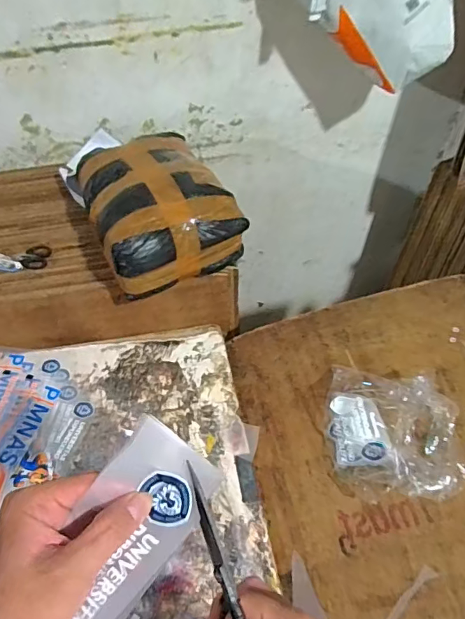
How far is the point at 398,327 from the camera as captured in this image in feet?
2.730

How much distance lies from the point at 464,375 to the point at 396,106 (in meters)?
0.749

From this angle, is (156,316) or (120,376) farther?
(156,316)

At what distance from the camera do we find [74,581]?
0.234 m

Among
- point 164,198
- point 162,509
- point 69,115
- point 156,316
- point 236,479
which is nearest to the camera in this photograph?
point 162,509

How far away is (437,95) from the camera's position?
4.082ft

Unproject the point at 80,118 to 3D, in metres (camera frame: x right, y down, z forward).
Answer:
(-0.344, -0.419, 1.104)

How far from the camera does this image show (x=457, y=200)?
44.26 inches

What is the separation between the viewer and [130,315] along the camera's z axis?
3.129 ft

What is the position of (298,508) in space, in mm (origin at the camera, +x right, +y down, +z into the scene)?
(99, 301, 677)

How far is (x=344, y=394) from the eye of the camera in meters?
0.761

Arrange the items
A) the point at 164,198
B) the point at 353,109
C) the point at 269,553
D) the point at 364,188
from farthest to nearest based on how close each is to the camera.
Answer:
the point at 364,188, the point at 353,109, the point at 164,198, the point at 269,553

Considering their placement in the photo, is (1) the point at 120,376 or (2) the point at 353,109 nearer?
(1) the point at 120,376

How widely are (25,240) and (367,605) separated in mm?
895

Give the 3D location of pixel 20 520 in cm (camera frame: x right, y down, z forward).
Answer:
(-12.2, 12.1, 24.6)

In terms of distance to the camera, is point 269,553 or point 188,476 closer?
point 188,476

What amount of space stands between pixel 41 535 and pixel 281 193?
47.65 inches

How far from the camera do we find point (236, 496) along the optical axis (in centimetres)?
67.6

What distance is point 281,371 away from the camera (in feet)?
2.691

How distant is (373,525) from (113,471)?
506 millimetres

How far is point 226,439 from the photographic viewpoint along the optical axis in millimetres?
735

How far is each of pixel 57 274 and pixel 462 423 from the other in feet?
2.484

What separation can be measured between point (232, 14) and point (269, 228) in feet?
1.808
